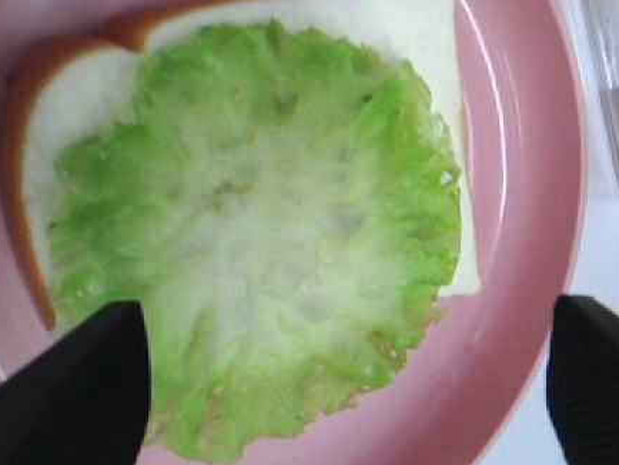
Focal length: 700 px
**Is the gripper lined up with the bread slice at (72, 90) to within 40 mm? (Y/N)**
N.

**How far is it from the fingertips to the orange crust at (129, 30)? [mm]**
Something like 93 mm.

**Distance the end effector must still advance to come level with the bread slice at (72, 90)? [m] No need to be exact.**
Estimated 0.05 m.

